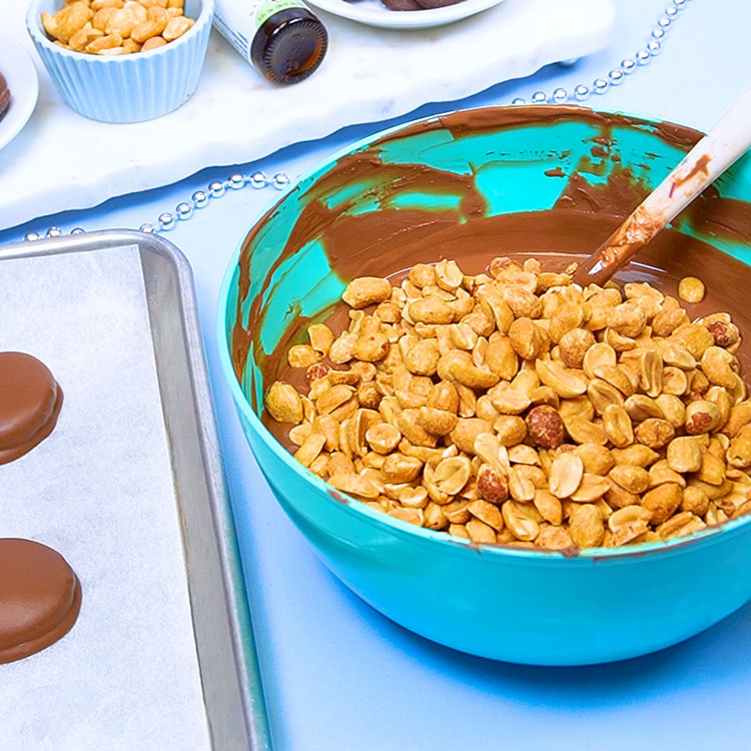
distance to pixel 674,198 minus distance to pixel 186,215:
-17.6 cm
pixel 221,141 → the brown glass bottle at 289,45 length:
6.9 cm
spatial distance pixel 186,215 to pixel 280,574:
25.6 cm
